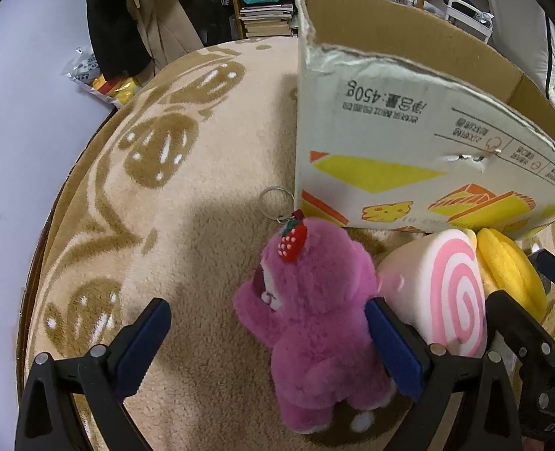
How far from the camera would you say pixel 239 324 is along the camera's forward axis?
0.121 metres

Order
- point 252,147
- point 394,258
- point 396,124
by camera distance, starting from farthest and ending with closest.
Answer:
point 252,147, point 394,258, point 396,124

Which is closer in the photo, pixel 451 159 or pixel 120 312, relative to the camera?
pixel 451 159

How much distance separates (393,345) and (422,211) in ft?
0.240

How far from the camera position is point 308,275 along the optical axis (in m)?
0.084

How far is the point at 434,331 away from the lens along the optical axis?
0.069m

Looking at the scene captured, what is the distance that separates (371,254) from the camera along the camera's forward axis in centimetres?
13.3

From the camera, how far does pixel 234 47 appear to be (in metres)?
0.289

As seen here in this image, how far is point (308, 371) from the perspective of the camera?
0.078 m

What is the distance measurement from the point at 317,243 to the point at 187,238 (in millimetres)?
94

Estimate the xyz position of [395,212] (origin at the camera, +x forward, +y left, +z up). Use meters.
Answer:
(0.114, -0.063, 0.007)

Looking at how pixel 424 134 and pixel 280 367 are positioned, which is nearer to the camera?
pixel 424 134

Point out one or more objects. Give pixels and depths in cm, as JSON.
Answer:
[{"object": "pink-swirl roll cushion", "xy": [447, 293], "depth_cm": 7.3}, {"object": "open cardboard box", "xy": [405, 144], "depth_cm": 6.9}, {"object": "beige paw-print rug", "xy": [179, 198], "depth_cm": 16.1}, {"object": "pink plush bear", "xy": [317, 327], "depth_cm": 8.5}]

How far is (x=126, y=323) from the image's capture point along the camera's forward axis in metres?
0.123

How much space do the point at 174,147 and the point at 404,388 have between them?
0.225 meters

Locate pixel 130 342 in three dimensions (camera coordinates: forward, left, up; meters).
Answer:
(0.064, 0.052, -0.041)

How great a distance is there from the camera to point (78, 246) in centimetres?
15.4
